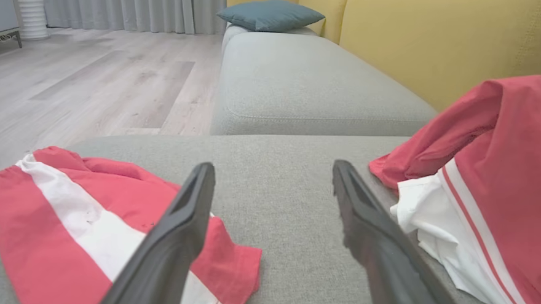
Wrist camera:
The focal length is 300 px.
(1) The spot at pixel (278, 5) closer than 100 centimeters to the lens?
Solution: No.
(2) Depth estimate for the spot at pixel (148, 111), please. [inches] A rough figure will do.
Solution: 57 inches.
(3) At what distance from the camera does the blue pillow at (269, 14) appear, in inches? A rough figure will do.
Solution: 64 inches.
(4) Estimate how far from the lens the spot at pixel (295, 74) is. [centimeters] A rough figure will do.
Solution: 82 centimeters.
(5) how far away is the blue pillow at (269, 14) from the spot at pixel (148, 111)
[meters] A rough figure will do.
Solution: 0.83 meters.
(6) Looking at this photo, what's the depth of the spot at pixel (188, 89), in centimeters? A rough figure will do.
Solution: 176 centimeters.
